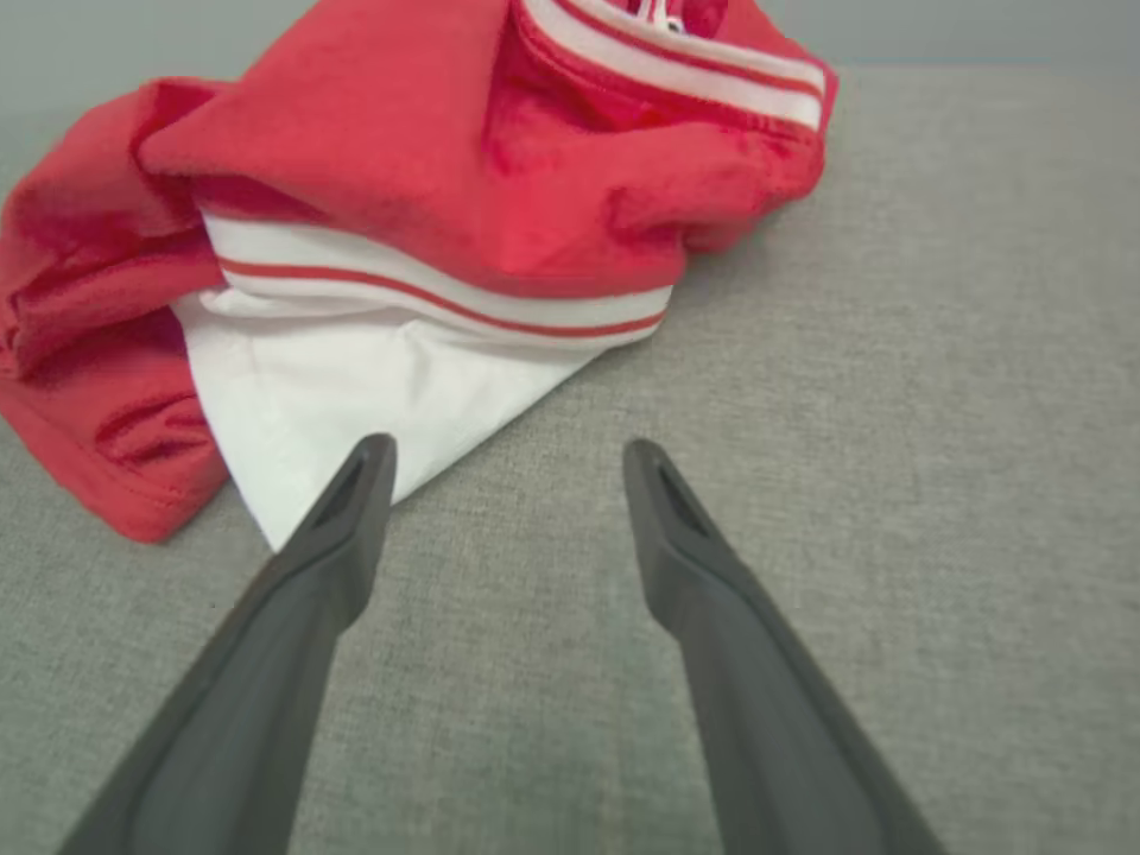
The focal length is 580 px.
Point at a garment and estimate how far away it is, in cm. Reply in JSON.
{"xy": [431, 200], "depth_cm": 13.2}
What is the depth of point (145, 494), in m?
0.156
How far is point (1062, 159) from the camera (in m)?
0.204
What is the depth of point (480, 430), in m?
0.158
